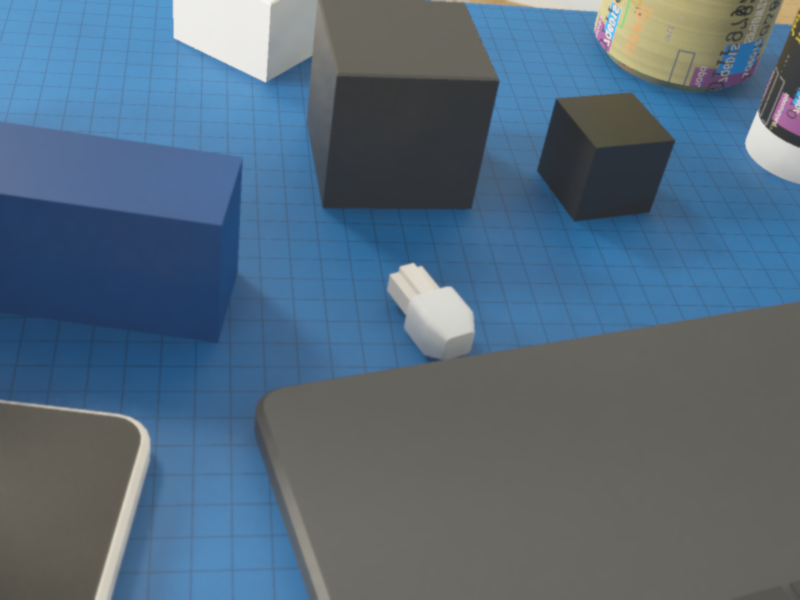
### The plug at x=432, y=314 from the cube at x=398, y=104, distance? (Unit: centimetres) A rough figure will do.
8

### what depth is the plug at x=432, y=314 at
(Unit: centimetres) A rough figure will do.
32

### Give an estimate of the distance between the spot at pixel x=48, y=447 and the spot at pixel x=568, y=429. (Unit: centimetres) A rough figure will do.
14

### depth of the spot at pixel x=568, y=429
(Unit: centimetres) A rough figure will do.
30

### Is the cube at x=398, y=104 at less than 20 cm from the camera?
No.

